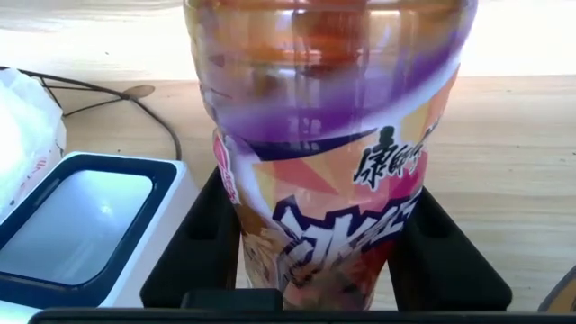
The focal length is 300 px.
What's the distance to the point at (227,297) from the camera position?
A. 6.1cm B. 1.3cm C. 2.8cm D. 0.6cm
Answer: A
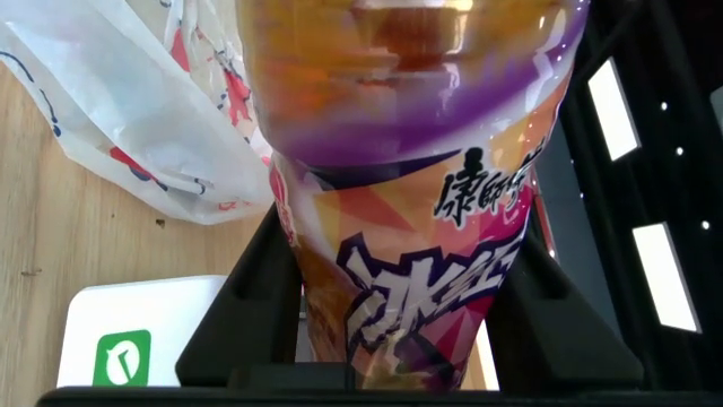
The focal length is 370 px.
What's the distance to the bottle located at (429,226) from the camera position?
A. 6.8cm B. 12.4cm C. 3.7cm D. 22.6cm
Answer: A
